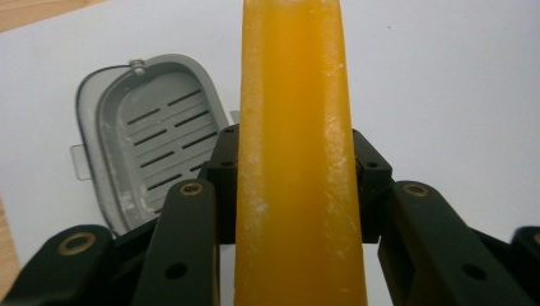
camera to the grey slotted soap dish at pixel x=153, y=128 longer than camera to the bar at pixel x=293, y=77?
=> Yes.
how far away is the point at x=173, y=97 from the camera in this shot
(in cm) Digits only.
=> 18.9
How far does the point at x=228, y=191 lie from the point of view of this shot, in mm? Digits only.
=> 84
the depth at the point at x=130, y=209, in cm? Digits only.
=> 17.2
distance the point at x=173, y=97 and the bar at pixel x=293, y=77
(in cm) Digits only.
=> 13.3
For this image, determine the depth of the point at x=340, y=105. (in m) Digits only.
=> 0.078
